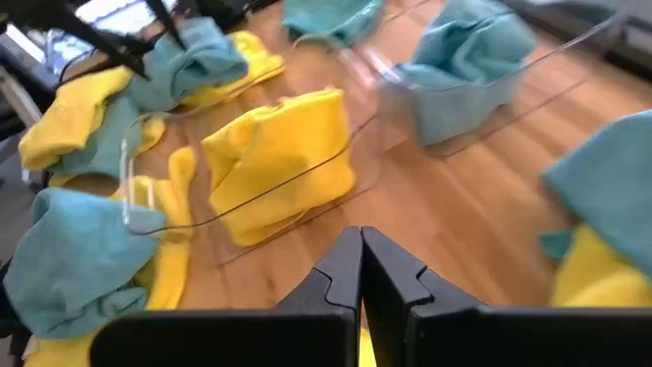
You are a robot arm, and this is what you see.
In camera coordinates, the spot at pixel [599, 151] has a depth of 26 cm.
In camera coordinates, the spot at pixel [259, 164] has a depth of 33 cm.
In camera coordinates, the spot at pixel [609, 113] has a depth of 35 cm.
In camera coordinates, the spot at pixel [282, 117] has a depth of 32 cm.
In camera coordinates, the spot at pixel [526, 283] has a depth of 28 cm.
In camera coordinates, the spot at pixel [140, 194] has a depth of 38 cm.
